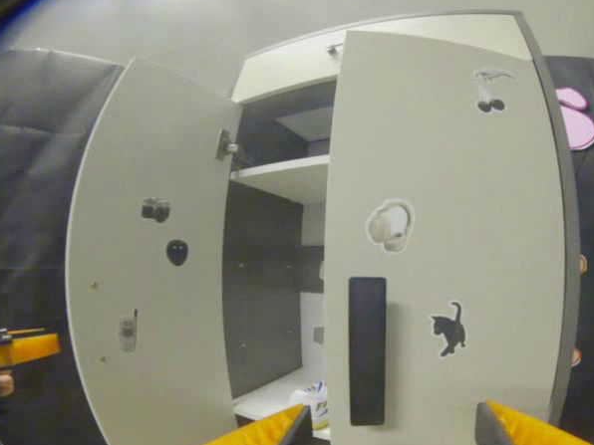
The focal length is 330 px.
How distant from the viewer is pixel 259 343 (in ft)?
1.958

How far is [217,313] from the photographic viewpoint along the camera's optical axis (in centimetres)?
49.9

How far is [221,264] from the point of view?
0.521 metres

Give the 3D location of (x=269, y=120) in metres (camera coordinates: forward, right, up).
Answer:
(0.637, -0.068, 0.238)

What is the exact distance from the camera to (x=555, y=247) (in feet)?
0.804

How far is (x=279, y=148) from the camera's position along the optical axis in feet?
2.204

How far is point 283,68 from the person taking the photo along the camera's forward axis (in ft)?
1.738

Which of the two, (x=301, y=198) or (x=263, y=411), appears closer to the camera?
(x=263, y=411)

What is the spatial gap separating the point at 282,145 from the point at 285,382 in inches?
22.67

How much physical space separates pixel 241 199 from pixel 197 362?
0.325 m

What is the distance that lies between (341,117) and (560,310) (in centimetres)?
31.4

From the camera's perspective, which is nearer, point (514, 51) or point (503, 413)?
point (503, 413)

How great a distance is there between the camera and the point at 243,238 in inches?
23.23

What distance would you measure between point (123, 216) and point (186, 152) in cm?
14.9

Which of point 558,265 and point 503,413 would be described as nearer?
point 503,413

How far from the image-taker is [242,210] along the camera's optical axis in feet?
1.935

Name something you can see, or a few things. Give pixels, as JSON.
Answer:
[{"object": "shoe", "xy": [316, 405]}]

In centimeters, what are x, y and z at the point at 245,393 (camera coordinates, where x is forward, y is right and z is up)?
(53.1, -12.2, -35.9)
